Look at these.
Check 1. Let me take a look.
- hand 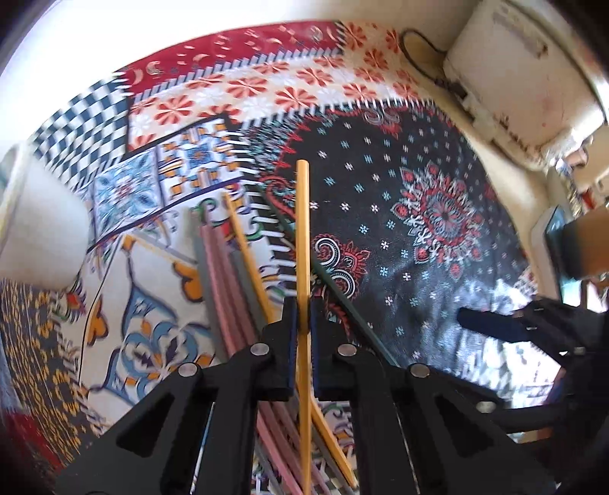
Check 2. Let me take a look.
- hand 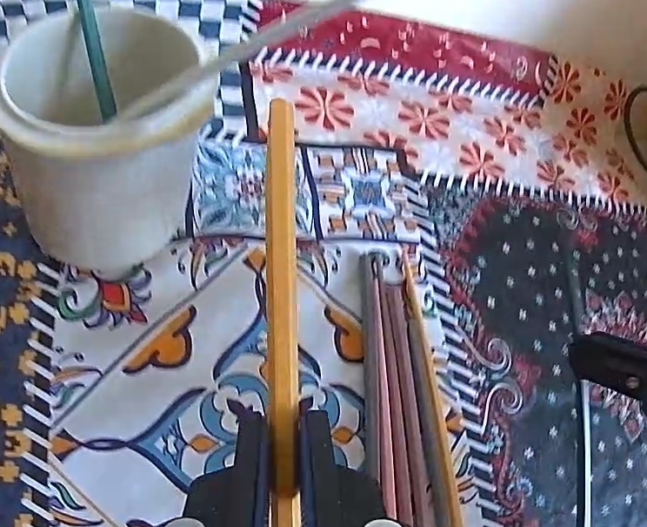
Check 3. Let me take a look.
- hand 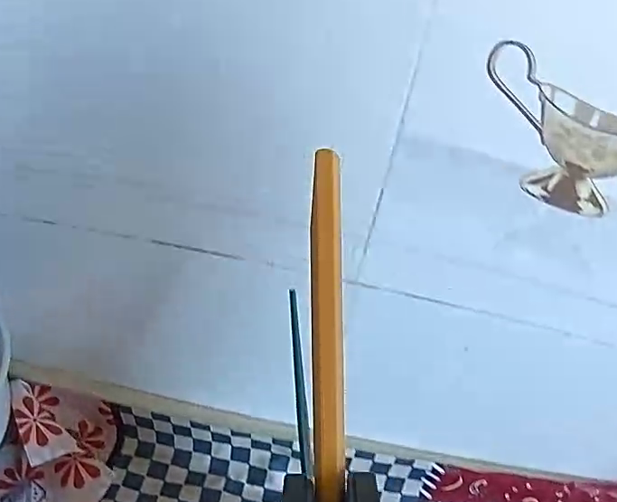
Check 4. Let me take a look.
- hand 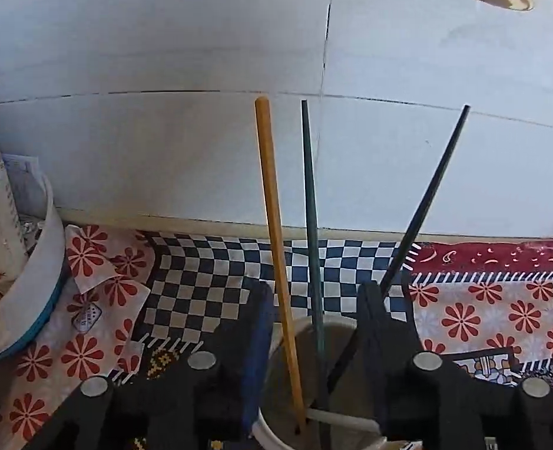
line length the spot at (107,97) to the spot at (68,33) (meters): 0.058
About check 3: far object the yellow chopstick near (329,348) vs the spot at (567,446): spot at (567,446)
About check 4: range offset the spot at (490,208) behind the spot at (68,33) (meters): 0.081
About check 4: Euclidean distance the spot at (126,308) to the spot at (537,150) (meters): 0.349
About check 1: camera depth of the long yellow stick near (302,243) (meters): 0.122
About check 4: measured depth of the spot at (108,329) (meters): 0.270
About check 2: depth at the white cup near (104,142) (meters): 0.163
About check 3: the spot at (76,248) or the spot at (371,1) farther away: spot at (76,248)
